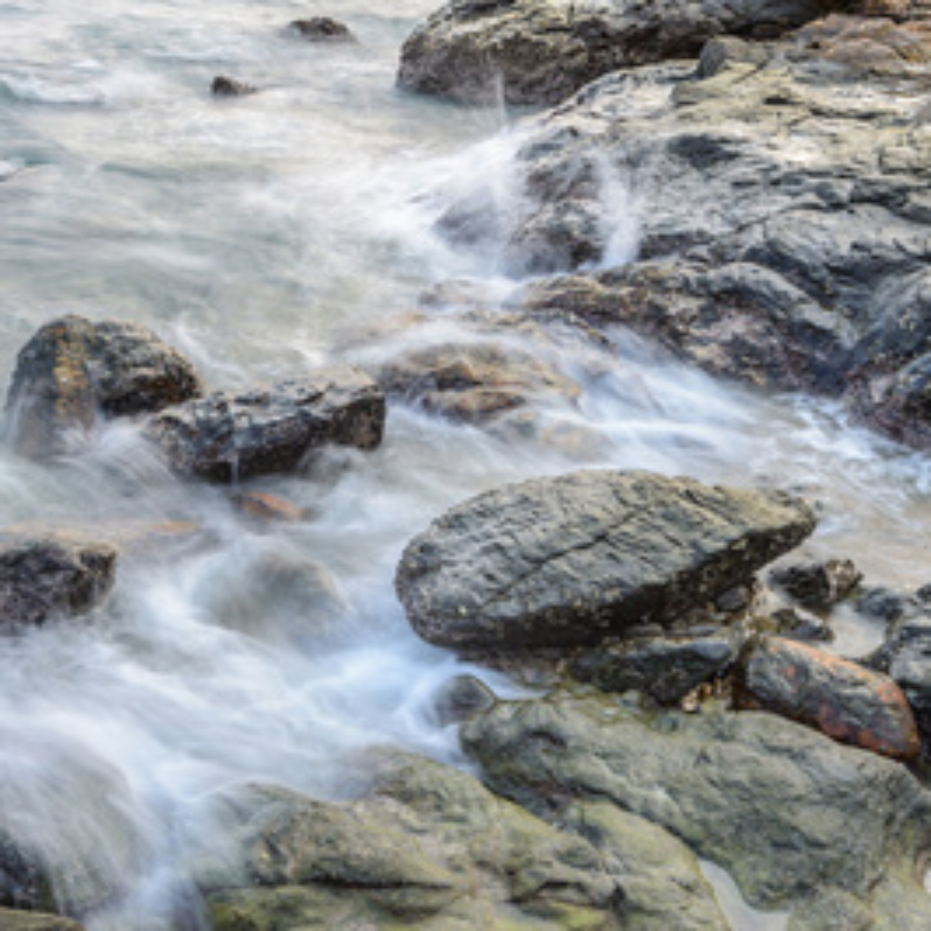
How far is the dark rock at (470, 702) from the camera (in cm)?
437.1
